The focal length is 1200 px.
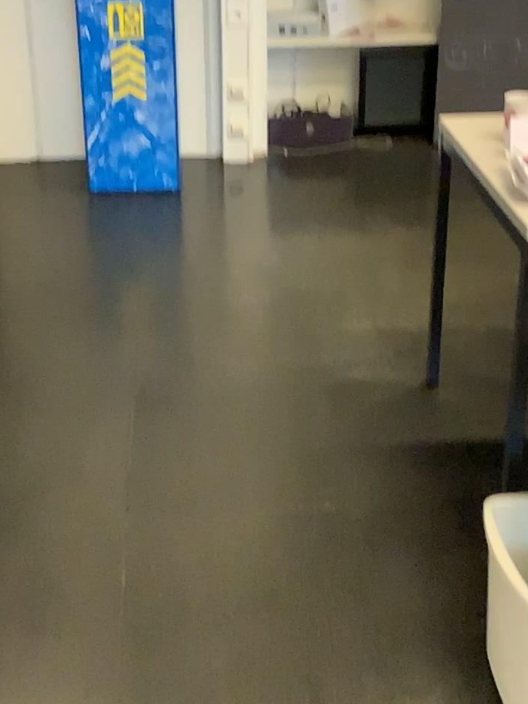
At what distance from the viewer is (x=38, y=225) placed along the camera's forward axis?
4.43 metres

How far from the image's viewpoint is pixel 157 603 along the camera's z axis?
7.94ft

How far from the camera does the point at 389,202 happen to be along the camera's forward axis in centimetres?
462

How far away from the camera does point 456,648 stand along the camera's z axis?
2285 millimetres

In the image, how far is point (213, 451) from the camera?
9.68 feet

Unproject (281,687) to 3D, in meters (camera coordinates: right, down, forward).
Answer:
(0.03, 0.60, 2.20)

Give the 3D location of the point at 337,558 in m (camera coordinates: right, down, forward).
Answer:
(0.15, 0.43, 2.54)

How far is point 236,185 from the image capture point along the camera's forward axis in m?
4.82

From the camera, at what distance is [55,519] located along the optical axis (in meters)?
2.69

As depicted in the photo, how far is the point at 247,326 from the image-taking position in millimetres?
3616

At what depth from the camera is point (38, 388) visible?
10.7ft

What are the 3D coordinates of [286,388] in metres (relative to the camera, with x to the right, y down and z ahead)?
(0.06, 0.10, 3.25)
